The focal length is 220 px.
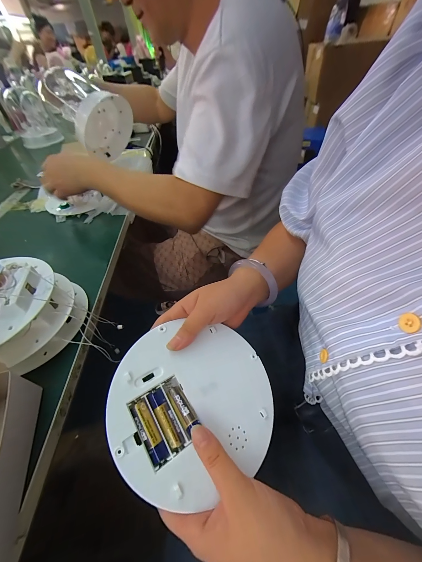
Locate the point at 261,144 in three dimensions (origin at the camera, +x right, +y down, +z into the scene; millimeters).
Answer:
(81, -220, 358)

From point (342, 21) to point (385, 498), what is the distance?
2.127 meters

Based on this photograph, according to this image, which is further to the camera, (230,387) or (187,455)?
(230,387)

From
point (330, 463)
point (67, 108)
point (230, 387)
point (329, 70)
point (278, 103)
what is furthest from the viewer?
point (329, 70)

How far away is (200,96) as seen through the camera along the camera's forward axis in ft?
1.059

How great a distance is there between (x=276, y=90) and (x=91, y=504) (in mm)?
903

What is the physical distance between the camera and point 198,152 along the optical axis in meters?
0.344

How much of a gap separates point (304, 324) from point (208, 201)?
24.5 cm

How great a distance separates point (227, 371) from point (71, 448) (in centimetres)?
61.6

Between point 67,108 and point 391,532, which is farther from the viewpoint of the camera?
point 67,108

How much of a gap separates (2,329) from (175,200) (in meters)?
0.272

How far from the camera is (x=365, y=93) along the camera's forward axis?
0.546ft

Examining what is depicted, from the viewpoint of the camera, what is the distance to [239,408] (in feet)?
0.700

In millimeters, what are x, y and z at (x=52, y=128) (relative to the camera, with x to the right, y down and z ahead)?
(-604, -581, 849)

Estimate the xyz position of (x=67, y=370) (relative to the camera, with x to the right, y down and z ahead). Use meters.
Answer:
(-0.168, 0.105, 0.261)

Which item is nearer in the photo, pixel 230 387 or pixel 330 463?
pixel 230 387

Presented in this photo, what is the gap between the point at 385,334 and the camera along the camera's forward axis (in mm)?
157

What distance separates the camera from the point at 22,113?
0.849m

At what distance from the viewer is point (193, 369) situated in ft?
0.723

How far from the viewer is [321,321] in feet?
0.662

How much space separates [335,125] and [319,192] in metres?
0.062

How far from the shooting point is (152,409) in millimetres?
197

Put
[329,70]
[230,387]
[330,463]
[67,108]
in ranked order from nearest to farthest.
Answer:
[230,387] < [330,463] < [67,108] < [329,70]
